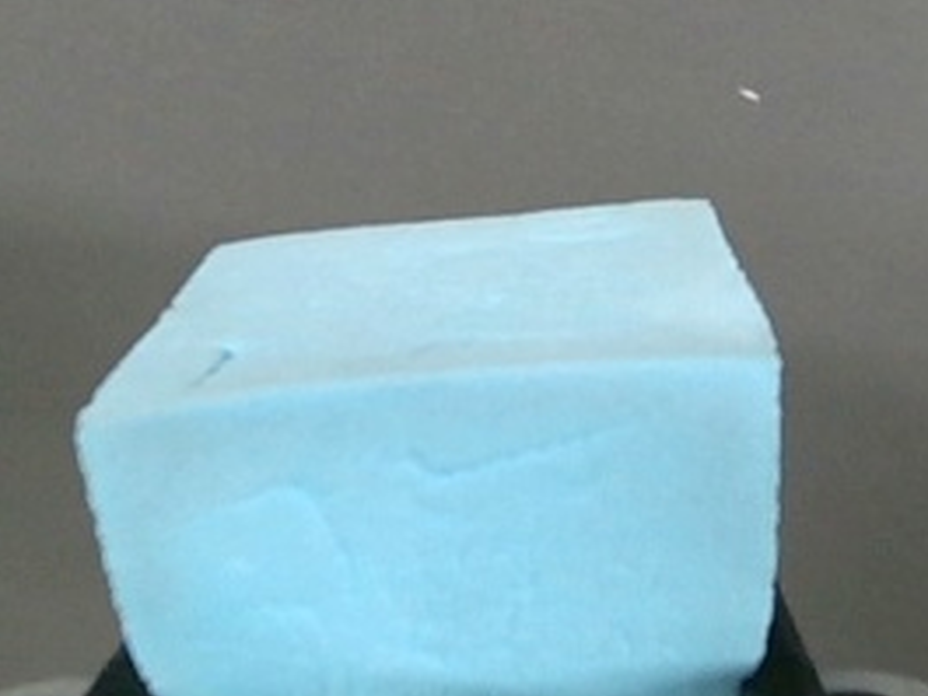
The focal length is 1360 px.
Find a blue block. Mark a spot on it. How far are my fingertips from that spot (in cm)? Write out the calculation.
Where the fingertips would meet: pixel (482, 664), depth ≈ 16.4 cm
Blue block: pixel (428, 477), depth ≈ 12.1 cm
Forward = object depth - fingertip depth = 12.1 - 16.4 = -4.3 cm
Right of the fingertips ≈ -0.2 cm
Down from the fingertips ≈ -3.3 cm
Total distance = √(forward² + right² + down²) = √((-4.3)² + (-0.2)² + (-3.3)²) = 5.4 cm
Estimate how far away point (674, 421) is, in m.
0.12
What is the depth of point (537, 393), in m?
0.12
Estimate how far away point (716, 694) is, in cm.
12.7
